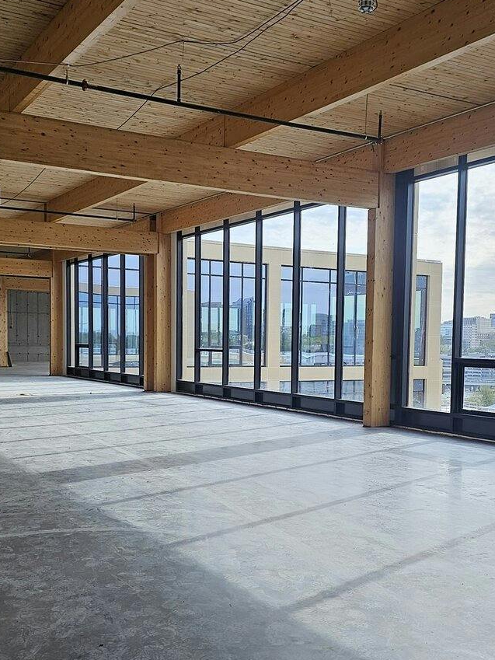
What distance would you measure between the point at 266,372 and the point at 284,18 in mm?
8402

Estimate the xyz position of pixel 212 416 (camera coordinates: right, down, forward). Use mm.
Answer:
(-605, 1509, 12796)

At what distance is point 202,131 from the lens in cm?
1096

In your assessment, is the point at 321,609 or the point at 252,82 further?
the point at 252,82

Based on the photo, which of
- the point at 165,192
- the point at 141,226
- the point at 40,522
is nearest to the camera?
the point at 40,522

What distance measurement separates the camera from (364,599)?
12.5 feet

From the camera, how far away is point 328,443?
963cm

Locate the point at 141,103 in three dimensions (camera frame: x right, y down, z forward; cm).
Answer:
(-136, -291, 985)

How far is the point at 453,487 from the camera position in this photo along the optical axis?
22.2 feet

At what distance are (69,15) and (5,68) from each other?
2.70 feet

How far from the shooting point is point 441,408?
35.1 feet

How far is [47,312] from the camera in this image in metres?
34.8

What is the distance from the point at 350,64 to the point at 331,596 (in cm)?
586

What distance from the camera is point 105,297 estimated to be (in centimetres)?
2149

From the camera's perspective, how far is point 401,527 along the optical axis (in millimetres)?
5356

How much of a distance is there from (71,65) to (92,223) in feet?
37.2

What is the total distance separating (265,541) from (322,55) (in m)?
5.46

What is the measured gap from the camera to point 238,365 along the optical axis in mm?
15553

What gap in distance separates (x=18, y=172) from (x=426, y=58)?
9.29 meters

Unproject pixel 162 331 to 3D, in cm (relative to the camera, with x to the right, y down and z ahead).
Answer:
(-197, 6, 1718)

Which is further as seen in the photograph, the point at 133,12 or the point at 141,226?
the point at 141,226

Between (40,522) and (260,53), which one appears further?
(260,53)

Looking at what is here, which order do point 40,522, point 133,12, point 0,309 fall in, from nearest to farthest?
point 40,522 < point 133,12 < point 0,309
